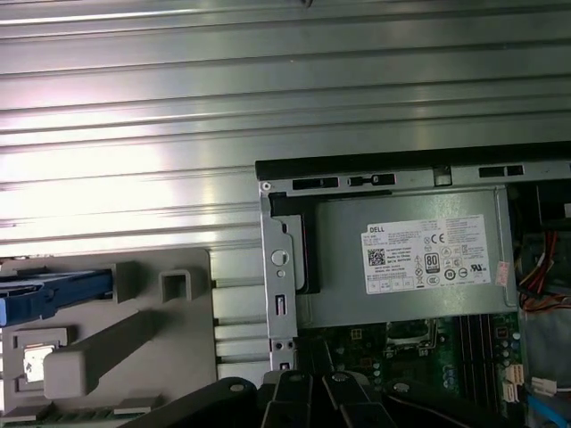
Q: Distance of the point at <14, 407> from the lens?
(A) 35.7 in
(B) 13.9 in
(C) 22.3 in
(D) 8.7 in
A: (B) 13.9 in
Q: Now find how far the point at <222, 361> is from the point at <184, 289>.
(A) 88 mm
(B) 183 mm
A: (A) 88 mm
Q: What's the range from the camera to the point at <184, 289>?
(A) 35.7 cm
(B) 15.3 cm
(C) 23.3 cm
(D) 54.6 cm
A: (A) 35.7 cm
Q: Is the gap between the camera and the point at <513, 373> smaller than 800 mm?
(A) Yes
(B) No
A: (A) Yes
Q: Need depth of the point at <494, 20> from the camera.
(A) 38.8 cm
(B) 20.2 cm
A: (A) 38.8 cm
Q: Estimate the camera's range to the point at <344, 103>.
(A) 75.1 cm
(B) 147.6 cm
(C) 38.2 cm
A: (C) 38.2 cm
